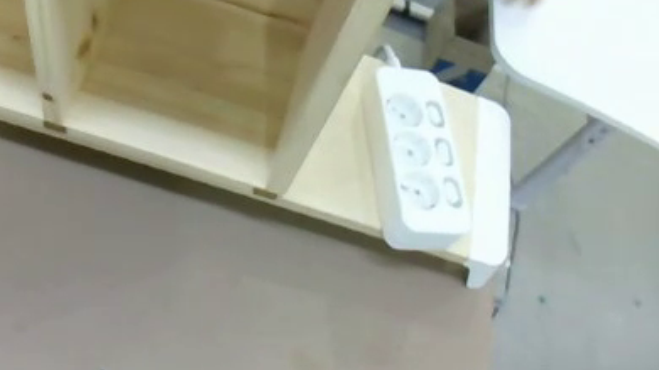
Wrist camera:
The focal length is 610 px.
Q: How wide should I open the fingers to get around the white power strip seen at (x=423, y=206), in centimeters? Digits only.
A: 8
